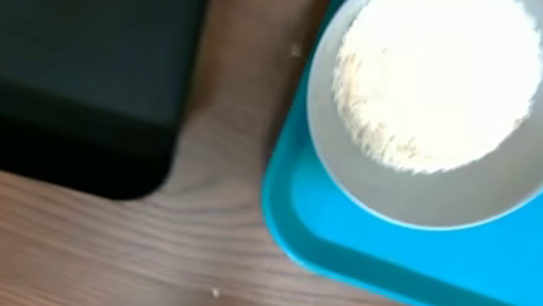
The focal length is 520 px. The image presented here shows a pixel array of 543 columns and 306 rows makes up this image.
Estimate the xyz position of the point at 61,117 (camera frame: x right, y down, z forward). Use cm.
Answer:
(-10.6, -1.7, 27.8)

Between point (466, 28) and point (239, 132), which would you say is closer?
point (466, 28)

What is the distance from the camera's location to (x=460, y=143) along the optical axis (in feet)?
0.82

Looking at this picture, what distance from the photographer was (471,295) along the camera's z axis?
0.971 feet

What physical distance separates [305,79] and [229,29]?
0.04 meters

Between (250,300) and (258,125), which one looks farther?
(250,300)

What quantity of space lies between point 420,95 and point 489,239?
0.10 meters

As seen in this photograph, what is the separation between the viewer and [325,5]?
9.85 inches

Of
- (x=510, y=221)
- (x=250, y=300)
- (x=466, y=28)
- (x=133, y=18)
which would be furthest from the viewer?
(x=250, y=300)

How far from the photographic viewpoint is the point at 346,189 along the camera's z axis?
0.23m

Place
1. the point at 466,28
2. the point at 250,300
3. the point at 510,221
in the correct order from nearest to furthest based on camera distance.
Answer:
the point at 466,28 < the point at 510,221 < the point at 250,300

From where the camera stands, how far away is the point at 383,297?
12.02 inches

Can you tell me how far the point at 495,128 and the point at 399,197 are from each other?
57 mm

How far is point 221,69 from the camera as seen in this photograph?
0.871ft

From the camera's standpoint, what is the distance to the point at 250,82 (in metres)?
0.27

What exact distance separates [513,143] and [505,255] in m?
0.08

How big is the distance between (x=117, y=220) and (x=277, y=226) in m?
0.09

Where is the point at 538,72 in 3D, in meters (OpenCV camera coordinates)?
(0.125, -0.038, 0.235)

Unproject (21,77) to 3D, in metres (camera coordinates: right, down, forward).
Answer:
(-0.123, -0.037, 0.273)

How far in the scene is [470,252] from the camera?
288 mm

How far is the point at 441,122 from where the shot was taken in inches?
9.90

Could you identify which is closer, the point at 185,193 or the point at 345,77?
the point at 345,77

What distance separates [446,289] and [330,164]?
0.12 m
